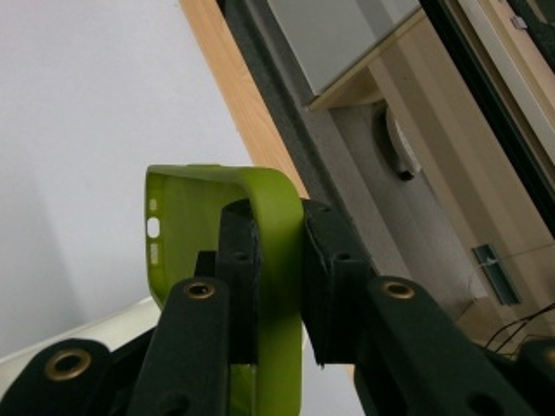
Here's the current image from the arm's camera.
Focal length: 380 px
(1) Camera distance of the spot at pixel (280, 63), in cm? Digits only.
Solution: 171.2
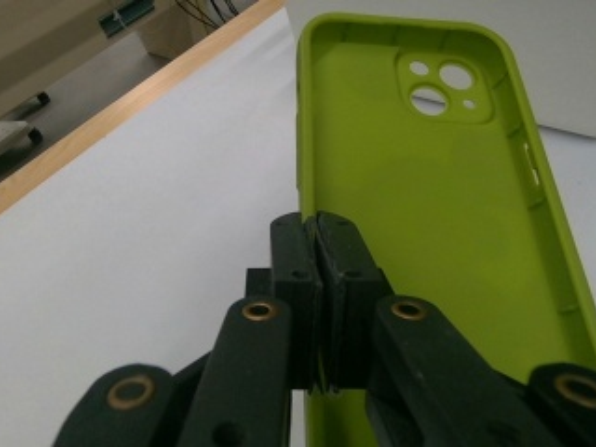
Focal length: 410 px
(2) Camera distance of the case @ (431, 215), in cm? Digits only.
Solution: 11.0
